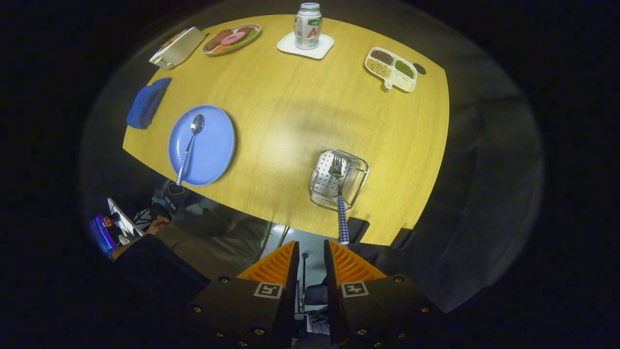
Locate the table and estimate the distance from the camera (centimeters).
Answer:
[301,111], 31.6 centimeters

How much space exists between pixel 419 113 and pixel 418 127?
5.1cm

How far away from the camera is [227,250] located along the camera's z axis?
14.62 inches

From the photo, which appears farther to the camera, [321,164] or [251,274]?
[321,164]

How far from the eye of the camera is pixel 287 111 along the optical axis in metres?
0.31

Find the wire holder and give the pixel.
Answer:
[323, 180]

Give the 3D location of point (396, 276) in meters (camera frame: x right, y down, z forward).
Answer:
(0.050, 0.065, 0.069)

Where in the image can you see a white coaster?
(315, 53)

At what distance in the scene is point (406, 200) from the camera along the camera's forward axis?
1.214 ft

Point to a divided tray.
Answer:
(391, 69)

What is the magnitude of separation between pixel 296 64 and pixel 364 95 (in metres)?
0.19

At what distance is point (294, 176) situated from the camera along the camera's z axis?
0.34m

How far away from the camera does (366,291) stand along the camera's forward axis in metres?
0.06

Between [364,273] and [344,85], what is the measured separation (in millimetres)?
400

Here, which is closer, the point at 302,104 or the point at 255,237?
the point at 302,104

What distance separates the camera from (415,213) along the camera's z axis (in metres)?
0.38

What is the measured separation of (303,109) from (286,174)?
170 millimetres

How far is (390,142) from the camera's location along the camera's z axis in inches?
13.40

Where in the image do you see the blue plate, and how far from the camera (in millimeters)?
(213, 145), 307 millimeters

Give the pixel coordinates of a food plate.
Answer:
(232, 38)

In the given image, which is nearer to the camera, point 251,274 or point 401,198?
point 251,274

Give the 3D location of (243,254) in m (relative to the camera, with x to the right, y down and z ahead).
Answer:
(-0.219, 0.263, 0.413)

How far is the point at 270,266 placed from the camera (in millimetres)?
95
